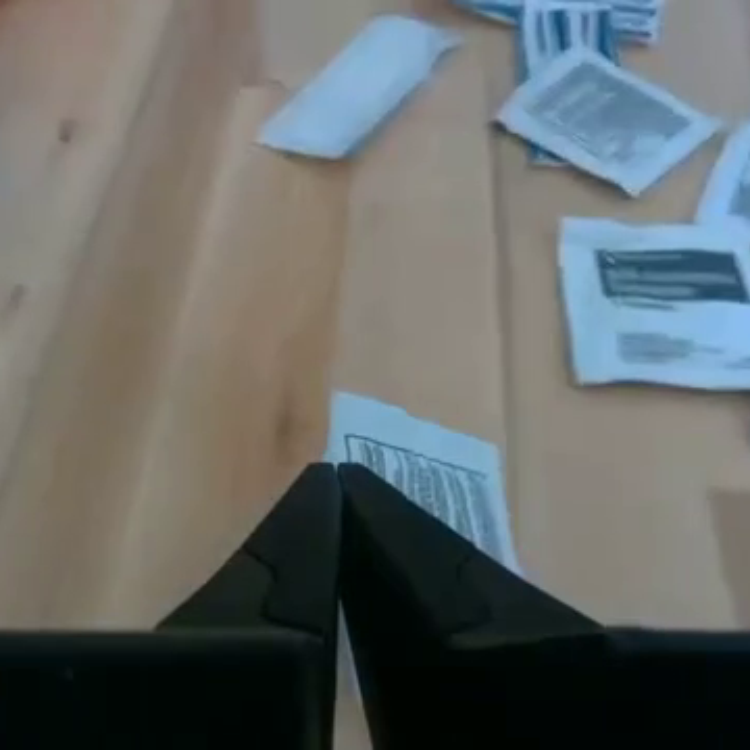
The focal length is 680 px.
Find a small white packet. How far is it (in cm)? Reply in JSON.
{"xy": [669, 305], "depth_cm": 18.0}
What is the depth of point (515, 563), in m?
0.15
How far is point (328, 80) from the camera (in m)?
0.25
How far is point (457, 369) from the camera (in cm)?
17.7
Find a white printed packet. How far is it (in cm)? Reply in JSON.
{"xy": [586, 111], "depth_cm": 22.5}
